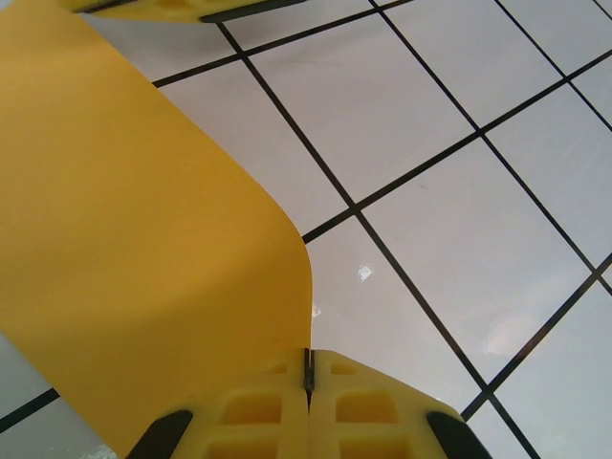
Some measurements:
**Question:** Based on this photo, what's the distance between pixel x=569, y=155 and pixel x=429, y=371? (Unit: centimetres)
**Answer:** That's roughly 17.0 centimeters.

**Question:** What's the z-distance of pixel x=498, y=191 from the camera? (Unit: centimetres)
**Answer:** Its depth is about 20.8 centimeters.

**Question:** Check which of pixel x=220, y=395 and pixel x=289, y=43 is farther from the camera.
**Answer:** I think pixel x=289, y=43.

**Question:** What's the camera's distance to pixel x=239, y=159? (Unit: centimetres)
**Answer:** It's 17.5 centimeters away.

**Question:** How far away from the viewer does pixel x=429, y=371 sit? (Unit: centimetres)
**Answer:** Somewhere near 16.3 centimeters.

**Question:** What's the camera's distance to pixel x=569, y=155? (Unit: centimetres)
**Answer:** Depth: 23.3 centimeters.

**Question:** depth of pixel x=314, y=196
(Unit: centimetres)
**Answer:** Close to 17.8 centimeters.

